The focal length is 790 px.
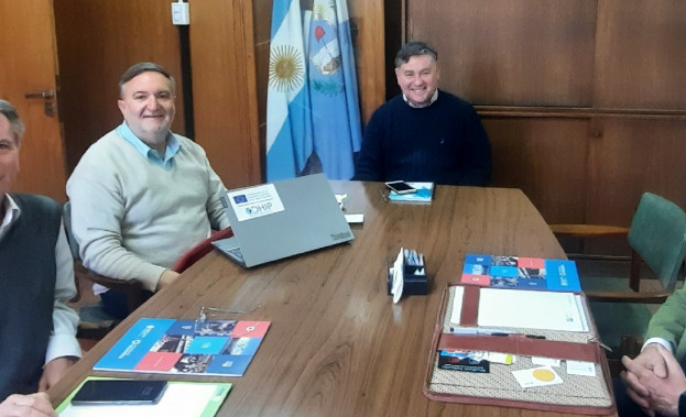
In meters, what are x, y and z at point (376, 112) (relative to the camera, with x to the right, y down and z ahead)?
(0.14, -0.41, 3.36)

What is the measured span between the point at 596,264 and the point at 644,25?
3.82ft

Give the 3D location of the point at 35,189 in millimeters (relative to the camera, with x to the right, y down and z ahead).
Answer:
(-1466, -93, 3913)

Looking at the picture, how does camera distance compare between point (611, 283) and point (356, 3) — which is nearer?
point (611, 283)

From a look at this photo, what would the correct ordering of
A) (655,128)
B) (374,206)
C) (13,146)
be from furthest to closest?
(655,128)
(374,206)
(13,146)

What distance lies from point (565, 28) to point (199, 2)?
6.24ft

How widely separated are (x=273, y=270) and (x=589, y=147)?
6.97 ft

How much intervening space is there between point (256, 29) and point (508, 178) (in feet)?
4.56

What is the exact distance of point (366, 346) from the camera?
1.57 metres

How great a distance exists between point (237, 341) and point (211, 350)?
6 cm

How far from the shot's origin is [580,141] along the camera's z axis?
11.9 ft

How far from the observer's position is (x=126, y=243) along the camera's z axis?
2.43 metres

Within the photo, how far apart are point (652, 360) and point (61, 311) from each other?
1.35 m

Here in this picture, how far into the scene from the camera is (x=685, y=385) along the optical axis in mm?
1511

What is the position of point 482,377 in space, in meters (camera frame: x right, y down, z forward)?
(0.25, 0.30, 1.41)

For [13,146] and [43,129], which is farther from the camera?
[43,129]

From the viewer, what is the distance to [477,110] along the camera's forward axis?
3.64m

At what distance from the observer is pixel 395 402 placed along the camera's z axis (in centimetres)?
136

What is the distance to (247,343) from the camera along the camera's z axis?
1585 mm

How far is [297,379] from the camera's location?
4.75 ft

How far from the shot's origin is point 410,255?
190cm

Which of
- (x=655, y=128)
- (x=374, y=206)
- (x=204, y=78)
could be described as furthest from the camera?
(x=204, y=78)
